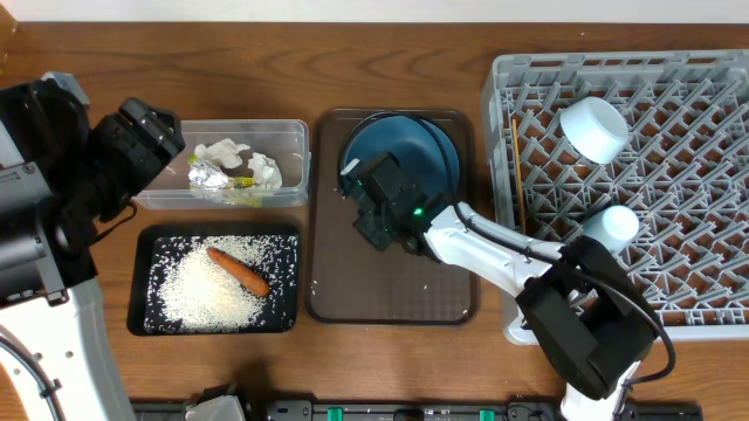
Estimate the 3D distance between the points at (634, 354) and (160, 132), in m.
0.482
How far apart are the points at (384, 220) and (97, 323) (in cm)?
45.0
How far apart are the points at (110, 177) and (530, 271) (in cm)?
38.9
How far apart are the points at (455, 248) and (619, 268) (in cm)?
17.6
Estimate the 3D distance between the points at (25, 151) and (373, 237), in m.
0.512
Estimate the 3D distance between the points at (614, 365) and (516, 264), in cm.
12.2
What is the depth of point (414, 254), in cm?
66.7
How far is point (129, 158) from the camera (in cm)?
49.6
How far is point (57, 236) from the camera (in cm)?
35.5
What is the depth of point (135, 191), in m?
0.512
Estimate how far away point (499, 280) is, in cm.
55.7
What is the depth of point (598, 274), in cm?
47.8
